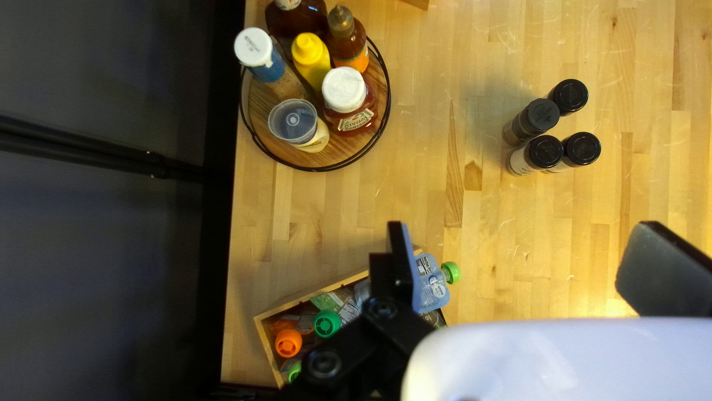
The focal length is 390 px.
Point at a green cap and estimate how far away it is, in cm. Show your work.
Location: (327, 320)
Endpoints: (316, 332), (336, 313)
Apparent size = sqrt((336 - 316)**2 + (332 - 313)**2) = 28 px
True size ~ 3.5 cm
Distance = focal length * true size / apparent size = 390 * 3.5 / 28 = 48.8 cm
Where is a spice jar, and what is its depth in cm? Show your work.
Location: (537, 155)
Endpoints: (529, 141), (539, 170)
Apparent size = sqrt((539 - 529)**2 + (170 - 141)**2) = 31 px
True size ~ 4.1 cm
Distance = focal length * true size / apparent size = 390 * 4.1 / 31 = 51.6 cm
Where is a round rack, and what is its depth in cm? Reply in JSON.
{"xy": [345, 149], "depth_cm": 62.4}
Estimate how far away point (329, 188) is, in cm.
64.9
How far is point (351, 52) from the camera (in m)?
0.520
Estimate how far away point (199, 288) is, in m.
0.861
